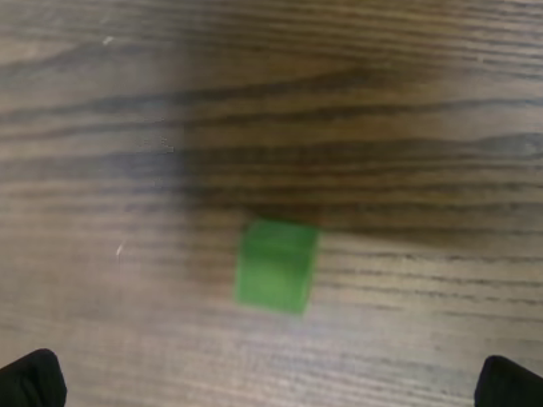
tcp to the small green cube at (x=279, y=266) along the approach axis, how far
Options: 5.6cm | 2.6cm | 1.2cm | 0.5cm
5.6cm

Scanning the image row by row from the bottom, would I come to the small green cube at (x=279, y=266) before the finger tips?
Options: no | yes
no

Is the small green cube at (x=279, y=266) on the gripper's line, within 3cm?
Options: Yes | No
Yes

